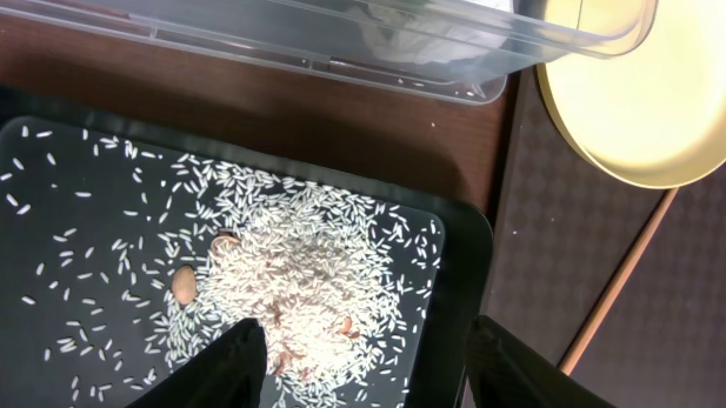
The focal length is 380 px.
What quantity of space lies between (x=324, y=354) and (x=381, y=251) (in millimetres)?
70

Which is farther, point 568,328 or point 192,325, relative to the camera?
point 568,328

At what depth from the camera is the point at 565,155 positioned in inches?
10.24

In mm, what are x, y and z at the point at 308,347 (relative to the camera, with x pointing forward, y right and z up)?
(224, -32, -84)

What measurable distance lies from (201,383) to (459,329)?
0.620 feet

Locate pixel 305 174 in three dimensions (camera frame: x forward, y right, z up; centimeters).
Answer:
(21.7, -3.3, 1.7)

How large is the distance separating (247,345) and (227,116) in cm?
15.1

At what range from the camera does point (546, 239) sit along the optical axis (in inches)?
10.26

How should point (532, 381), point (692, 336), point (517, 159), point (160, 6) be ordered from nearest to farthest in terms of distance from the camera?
point (532, 381) → point (160, 6) → point (517, 159) → point (692, 336)

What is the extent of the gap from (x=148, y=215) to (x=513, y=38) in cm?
19.4

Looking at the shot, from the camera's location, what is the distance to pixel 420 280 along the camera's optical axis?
0.242 meters

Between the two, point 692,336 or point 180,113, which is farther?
point 692,336

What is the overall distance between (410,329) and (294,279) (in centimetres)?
8.1

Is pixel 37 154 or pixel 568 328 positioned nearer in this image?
pixel 37 154

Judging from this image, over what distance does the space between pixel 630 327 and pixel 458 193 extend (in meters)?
0.173

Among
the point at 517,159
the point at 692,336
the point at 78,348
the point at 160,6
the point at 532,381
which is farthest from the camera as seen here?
the point at 692,336

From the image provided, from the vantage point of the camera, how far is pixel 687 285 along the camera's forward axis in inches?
11.52

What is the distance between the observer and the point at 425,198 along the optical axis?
0.740 feet

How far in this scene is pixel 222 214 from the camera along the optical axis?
21.1 cm

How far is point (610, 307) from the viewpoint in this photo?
27.7cm

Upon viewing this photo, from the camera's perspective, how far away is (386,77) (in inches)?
8.91

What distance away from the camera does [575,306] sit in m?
0.270

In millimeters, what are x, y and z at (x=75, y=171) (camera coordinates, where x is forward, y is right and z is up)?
(193, -147, 17)
